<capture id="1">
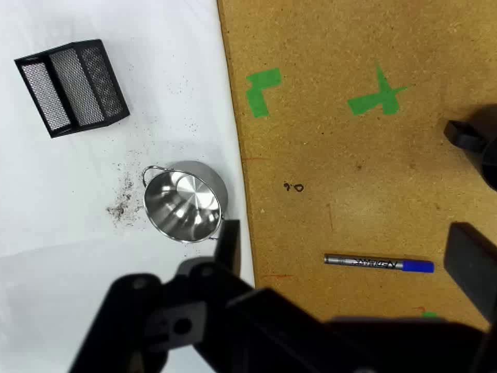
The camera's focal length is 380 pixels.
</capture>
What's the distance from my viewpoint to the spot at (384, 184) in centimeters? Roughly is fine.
53 cm
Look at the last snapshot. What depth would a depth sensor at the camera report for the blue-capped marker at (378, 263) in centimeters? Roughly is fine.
57 cm
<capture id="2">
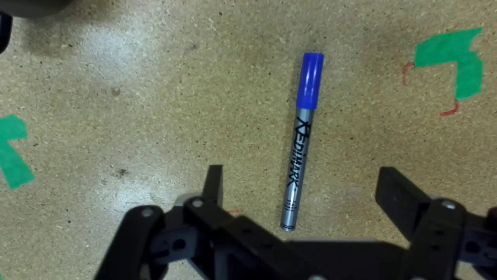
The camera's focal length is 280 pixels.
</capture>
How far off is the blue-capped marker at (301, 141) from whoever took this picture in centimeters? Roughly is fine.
23 cm
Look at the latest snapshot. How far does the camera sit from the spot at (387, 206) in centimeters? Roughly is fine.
15 cm
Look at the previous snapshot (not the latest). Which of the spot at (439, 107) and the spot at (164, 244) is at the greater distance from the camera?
the spot at (164, 244)
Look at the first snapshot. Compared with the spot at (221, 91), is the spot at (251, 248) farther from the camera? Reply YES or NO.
YES
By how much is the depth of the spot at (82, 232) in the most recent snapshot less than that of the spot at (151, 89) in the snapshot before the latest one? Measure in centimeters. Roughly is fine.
30 cm
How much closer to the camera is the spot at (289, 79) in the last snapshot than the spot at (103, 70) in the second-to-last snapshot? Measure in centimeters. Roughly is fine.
31 cm
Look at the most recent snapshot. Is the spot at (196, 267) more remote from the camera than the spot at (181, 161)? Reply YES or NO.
NO
